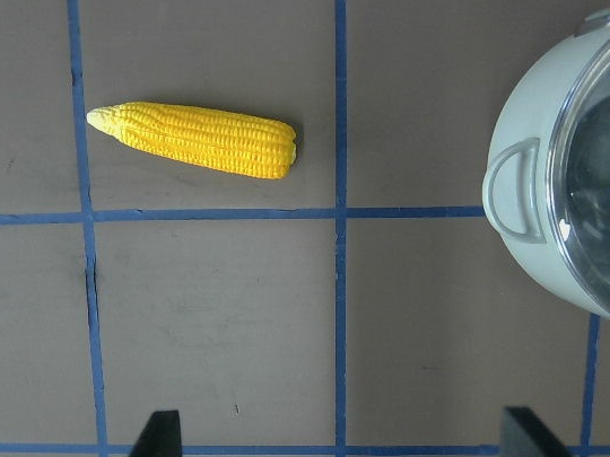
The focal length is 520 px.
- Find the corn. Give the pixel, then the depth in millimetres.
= (197, 139), 434 millimetres
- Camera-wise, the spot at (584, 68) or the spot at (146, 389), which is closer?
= spot at (584, 68)
